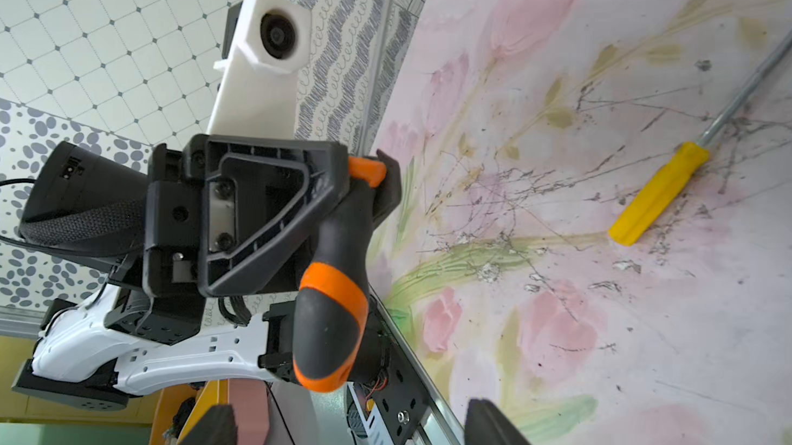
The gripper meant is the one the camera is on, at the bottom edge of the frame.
The straight-line distance between the gripper tips and the screwdriver at column 667, row 184 is 24.7 cm.
